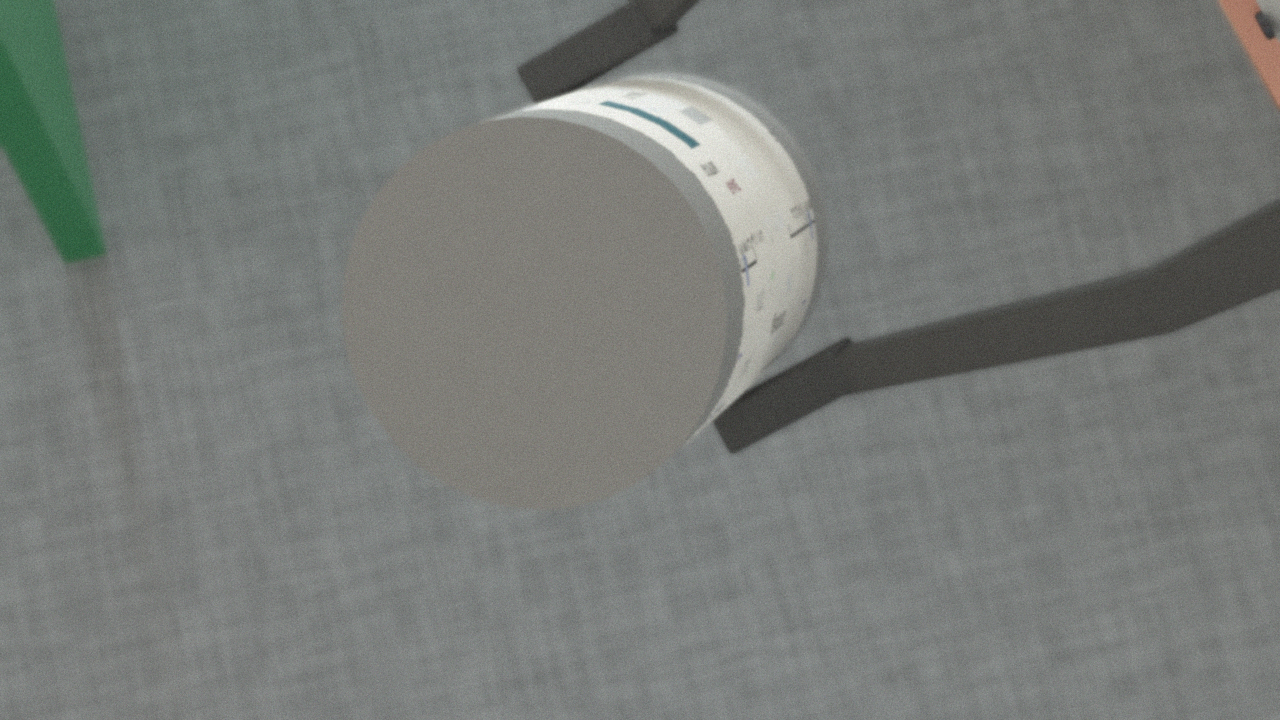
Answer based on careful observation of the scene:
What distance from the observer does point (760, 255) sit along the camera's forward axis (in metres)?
0.514

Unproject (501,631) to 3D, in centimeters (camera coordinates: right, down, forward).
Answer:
(-6.1, 12.0, 140.2)

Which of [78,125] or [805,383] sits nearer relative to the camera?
[805,383]

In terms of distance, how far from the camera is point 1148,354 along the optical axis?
1.440 m

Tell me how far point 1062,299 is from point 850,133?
93.8cm

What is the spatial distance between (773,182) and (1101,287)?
2.32 inches

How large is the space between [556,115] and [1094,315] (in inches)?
4.09

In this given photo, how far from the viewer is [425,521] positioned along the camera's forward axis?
4.648 ft

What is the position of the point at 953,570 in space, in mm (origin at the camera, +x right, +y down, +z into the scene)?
(140, 94, 1410)

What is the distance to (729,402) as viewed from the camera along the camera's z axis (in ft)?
1.729

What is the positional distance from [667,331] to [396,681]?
928 millimetres

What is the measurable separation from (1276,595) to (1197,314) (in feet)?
2.971

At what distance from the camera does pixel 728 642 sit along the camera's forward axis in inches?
55.13

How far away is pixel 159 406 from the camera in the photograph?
1.432 metres

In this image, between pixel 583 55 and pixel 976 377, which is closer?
pixel 583 55

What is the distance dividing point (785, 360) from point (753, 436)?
0.892 meters

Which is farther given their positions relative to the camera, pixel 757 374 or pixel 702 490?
pixel 702 490

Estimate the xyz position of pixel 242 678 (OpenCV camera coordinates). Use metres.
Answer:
(-0.176, 0.141, 1.395)

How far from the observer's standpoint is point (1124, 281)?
539mm

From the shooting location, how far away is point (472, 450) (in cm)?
49.6

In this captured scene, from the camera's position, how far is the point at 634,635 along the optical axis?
140.1cm
